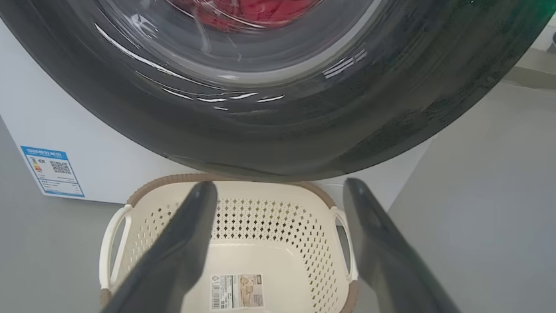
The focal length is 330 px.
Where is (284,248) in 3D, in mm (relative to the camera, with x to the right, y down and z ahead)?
(13, 163, 573)

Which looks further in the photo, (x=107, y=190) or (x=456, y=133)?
(x=456, y=133)

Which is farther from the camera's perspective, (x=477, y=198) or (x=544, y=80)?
(x=544, y=80)

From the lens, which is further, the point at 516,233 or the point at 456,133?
the point at 456,133

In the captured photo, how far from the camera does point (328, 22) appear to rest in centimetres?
35.9

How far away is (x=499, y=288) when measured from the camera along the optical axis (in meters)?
0.583

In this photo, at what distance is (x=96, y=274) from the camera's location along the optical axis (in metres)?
0.498

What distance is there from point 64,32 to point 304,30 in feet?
0.840

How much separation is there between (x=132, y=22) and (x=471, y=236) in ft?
2.355

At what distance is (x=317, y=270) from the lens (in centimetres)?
50.6

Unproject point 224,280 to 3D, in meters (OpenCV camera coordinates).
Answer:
(-0.085, 0.200, 0.519)

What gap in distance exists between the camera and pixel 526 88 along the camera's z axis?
125.6 centimetres

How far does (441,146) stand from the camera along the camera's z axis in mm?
880

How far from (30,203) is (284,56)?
1.729ft

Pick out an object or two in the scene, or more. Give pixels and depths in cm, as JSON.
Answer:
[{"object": "washing machine", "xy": [32, 110], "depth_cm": 43.3}]

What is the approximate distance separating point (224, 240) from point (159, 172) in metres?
0.161

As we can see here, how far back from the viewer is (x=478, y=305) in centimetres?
55.3

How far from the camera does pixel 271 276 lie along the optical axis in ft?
1.754
